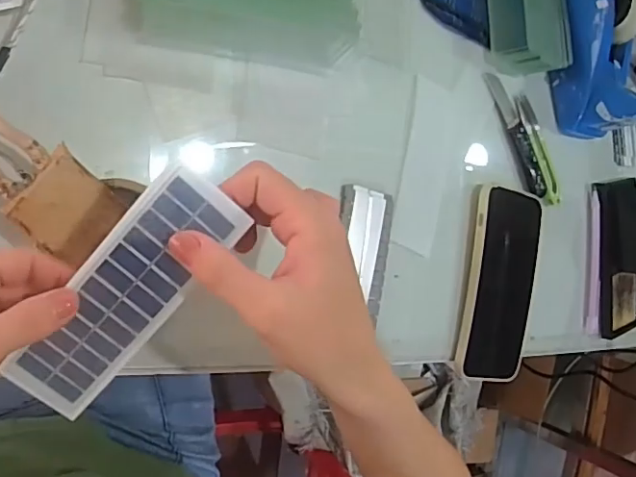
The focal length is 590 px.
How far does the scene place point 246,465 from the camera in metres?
1.26

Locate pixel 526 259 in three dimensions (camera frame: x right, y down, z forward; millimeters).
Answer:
(196, 13, 521)

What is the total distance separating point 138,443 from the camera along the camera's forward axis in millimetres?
471

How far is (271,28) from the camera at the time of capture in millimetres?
399

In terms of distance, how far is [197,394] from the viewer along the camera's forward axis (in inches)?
21.06

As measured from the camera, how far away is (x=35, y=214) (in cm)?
30.1

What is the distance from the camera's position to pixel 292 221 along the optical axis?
28.8cm

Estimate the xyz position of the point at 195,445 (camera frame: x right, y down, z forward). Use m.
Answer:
(-0.107, 0.190, 0.513)

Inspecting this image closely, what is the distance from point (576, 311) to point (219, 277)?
45.1 cm

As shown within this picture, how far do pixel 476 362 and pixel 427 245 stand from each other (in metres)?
0.11

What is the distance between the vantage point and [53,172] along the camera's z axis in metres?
0.30

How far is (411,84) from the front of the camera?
0.46 meters

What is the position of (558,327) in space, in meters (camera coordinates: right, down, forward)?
(0.254, 0.078, 0.566)

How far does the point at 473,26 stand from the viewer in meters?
0.49
